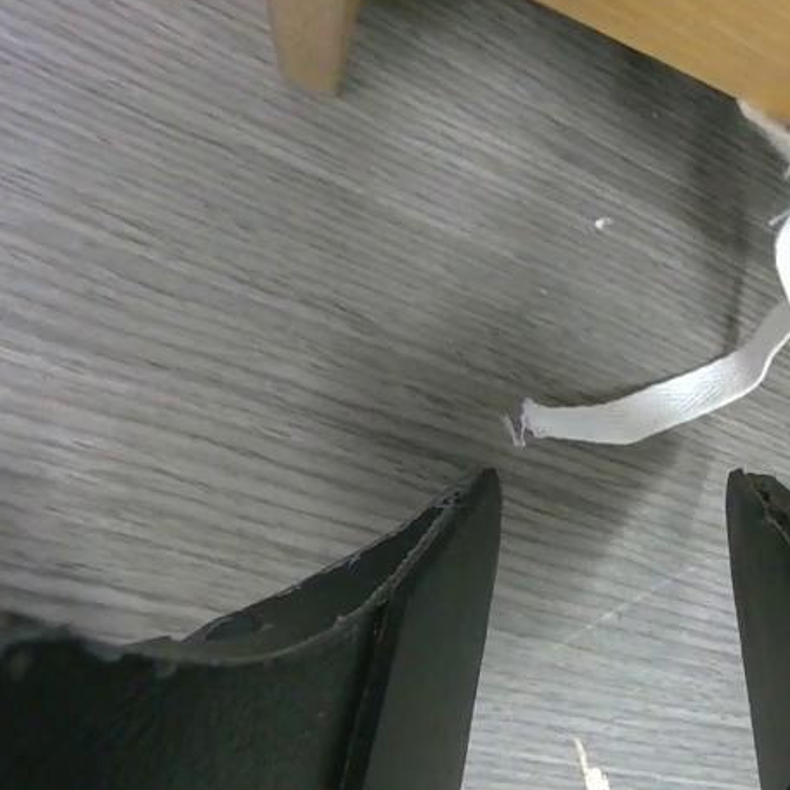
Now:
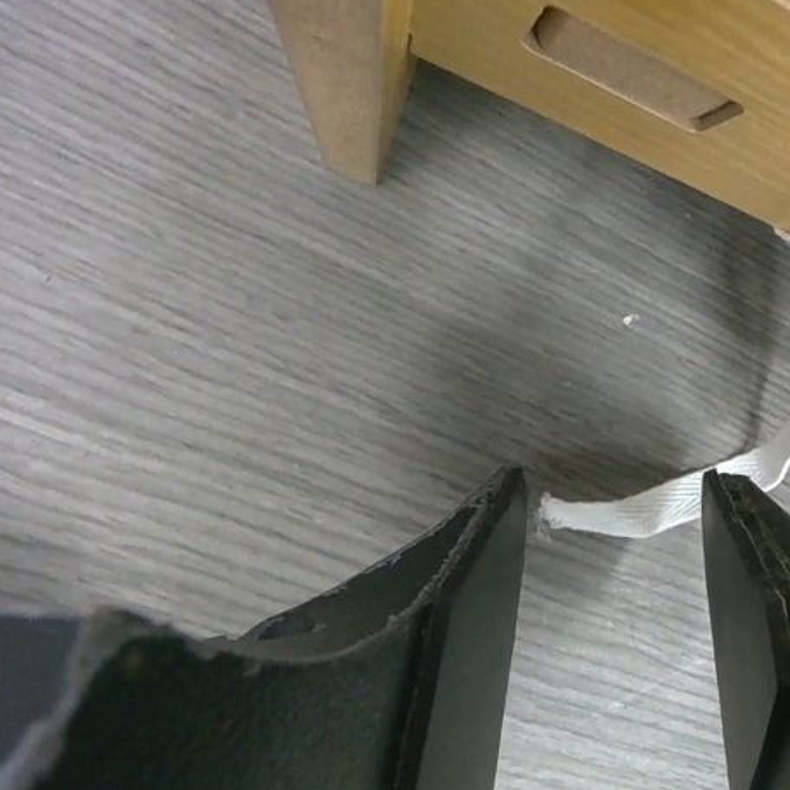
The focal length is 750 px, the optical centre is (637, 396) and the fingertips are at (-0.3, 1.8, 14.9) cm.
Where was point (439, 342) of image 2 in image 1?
[408, 249]
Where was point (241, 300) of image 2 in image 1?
[199, 209]
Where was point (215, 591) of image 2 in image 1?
[194, 515]
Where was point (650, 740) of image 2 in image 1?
[646, 650]
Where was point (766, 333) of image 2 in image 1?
[740, 235]
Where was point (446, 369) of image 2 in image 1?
[416, 278]
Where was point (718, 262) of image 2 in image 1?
[686, 163]
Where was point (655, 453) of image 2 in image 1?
[634, 359]
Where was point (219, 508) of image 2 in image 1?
[191, 428]
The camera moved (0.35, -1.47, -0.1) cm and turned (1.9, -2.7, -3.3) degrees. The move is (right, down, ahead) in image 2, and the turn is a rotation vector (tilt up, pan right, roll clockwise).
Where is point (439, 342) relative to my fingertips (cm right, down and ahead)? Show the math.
Same point in image 1: (408, 249)
Lens distortion: small
Without the rotation = (408, 249) rotated by (-1.9, 2.7, 3.3) degrees = (455, 265)
Parallax in y = 265 - 342 = -77 px
Pixels from centre = 265 - 396 = -131 px
Depth = (focal length × move down - pixels from centre × move ahead) / parallax = (750 × (-1.47) - (-131) × (-0.1)) / (-77) = (-1102.5 - 13.1) / (-77) = -1115.6 / (-77) = 14.5 cm
Right of the camera = (x - centre x) × depth / focal length = (439 - 637) × 14.5 / 750 = -3.8 cm
Down from the camera = (y - centre y) × depth / focal length = (342 - 396) × 14.5 / 750 = -1.0 cm
From the fingertips = (right, down, depth) - fingertips = (-3.8, -1.0, 14.5) - (-0.3, 1.8, 14.9) = (-3.5, -2.8, -0.4) cm
Between the fingers? no
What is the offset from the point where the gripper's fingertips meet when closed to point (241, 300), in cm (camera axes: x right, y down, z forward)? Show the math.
Same point in image 1: (199, 209)
Lens distortion: small
Without the rotation = (199, 209) rotated by (-1.9, 2.7, 3.3) degrees = (259, 217)
Parallax in y = 217 - 300 = -83 px
Pixels from centre = 217 - 396 = -179 px
Depth = (focal length × move down - pixels from centre × move ahead) / parallax = (750 × (-1.47) - (-179) × (-0.1)) / (-83) = (-1102.5 - 17.9) / (-83) = -1120.4 / (-83) = 13.5 cm
Right of the camera = (x - centre x) × depth / focal length = (241 - 637) × 13.5 / 750 = -7.1 cm
Down from the camera = (y - centre y) × depth / focal length = (300 - 396) × 13.5 / 750 = -1.7 cm
From the fingertips = (right, down, depth) - fingertips = (-7.1, -1.7, 13.5) - (-0.3, 1.8, 14.9) = (-6.8, -3.5, -1.4) cm
Between the fingers? no
